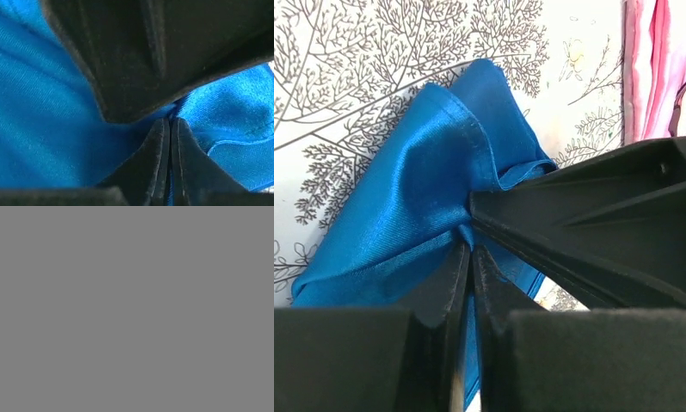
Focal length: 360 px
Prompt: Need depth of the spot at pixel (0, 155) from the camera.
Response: About 5.9 in from the camera.

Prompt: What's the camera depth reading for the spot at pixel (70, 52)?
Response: The depth is 3.8 in.

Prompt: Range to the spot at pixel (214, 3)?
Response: Estimated at 3.4 in.

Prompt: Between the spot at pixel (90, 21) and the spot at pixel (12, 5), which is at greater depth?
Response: The more distant is the spot at pixel (12, 5).

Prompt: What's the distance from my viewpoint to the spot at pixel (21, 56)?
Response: 5.7 in or so.

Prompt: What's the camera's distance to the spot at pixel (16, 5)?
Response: Maybe 5.6 in.

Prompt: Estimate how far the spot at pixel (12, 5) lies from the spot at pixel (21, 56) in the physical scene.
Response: Roughly 0.8 in.

